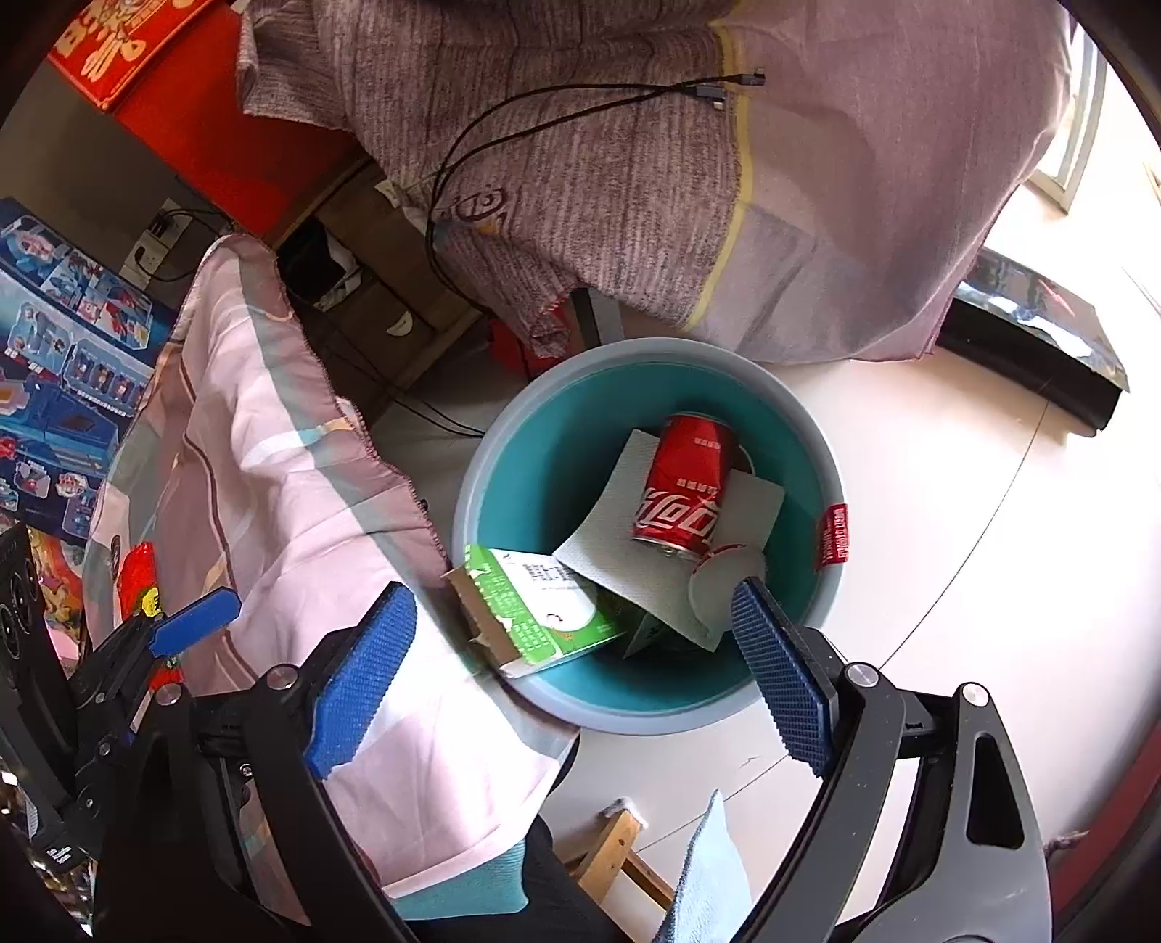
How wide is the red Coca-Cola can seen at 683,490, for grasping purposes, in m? 0.051 metres.
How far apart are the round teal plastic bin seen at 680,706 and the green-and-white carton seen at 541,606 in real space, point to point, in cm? 9.4 centimetres.
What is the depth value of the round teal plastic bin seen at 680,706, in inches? 8.2 inches.
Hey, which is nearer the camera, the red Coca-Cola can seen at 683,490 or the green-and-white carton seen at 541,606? The green-and-white carton.
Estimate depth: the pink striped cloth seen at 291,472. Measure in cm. 22.9 centimetres.
